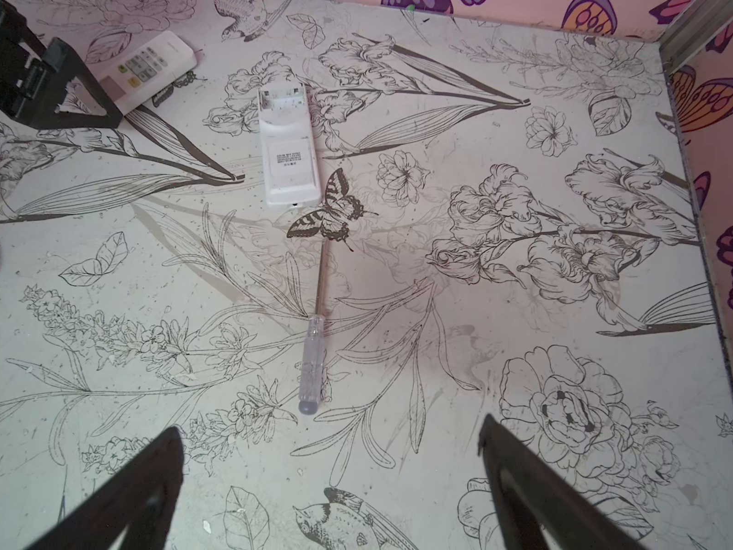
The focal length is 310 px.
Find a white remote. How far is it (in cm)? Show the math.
Location: (148, 67)
Edges: (135, 50), (161, 89)
Apparent span = sqrt((161 - 135)**2 + (89 - 50)**2) = 47 px
True span ~ 5.5 cm
Depth = focal length * true span / apparent span = 310 * 5.5 / 47 = 36.3 cm
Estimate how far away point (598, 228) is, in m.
0.31
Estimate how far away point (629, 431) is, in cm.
25.0
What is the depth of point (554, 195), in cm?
32.0
